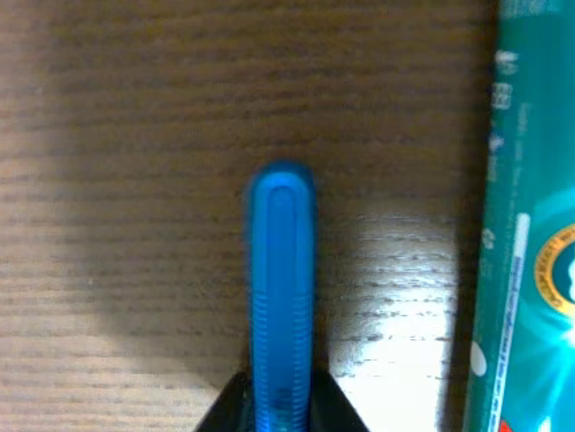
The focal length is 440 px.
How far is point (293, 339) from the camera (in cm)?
7.8
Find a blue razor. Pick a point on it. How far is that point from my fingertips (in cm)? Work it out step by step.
Where the fingertips would meet: at (268, 395), depth ~ 9.5 cm
Blue razor: at (284, 187), depth ~ 7.0 cm
Ahead = object depth - fingertip depth = 7.0 - 9.5 = -2.5 cm
Right of the fingertips ~ 0.3 cm
Down from the fingertips ~ -4.2 cm
Straight-line distance = sqrt(ahead**2 + right**2 + down**2) = sqrt((-2.5)**2 + 0.3**2 + (-4.2)**2) = 4.9 cm
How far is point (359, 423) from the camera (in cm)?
6.9
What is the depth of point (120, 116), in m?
0.07
